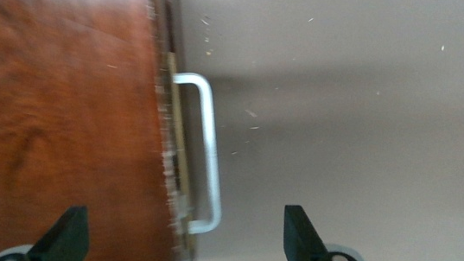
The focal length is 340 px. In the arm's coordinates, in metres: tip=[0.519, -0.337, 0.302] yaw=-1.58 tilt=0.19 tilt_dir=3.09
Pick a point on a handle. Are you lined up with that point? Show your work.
Handle: at (204, 86)
Spot straight below the gripper: (199, 76)
Gap right in the picture ≈ 0.009 m
Gap up in the picture ≈ 0.022 m, after correcting for the viewing angle (in raw pixels, the point is below the landing spot)
Picture right, in the arm's axes = (cos(yaw), sin(yaw)) = (cos(-1.58), sin(-1.58)) = (-0.009, -1.000)
Picture up, in the arm's axes = (-sin(yaw), cos(yaw)) = (1.000, -0.009)
Move = gap right · picture right + gap up · picture up = 0.009 · (-0.009, -1.000) + 0.022 · (1.000, -0.009) = (0.022, -0.009) m
New position = tip + move = (0.519, -0.337) + (0.022, -0.009) = (0.541, -0.346) m
Distance to move = √(0.022² + (-0.009)²) = 0.024 m
Lined up (within 0.02 m)? 0.024 ≥ 0.02, so no
